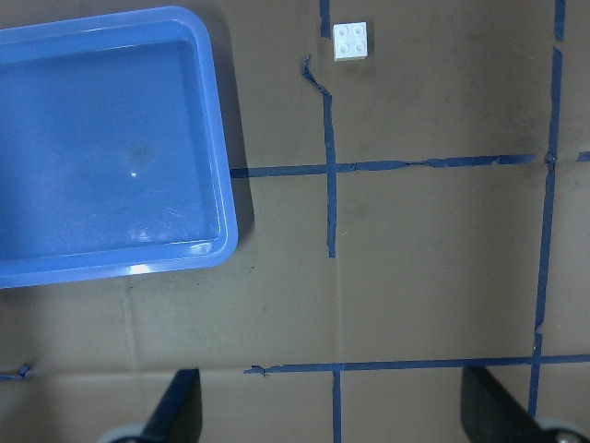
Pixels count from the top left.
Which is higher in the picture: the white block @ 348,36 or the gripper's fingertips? The white block @ 348,36.
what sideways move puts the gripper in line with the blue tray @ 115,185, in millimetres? Left: 216 millimetres.
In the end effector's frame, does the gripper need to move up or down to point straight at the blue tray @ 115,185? Up.
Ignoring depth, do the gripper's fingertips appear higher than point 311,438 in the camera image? Yes.
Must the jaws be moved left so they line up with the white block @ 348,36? No.
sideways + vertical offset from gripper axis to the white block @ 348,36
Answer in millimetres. Right: 39 millimetres; up: 210 millimetres.
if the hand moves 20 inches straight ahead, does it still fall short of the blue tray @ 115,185 No.
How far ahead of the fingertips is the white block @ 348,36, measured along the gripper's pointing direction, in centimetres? 29.0 centimetres.
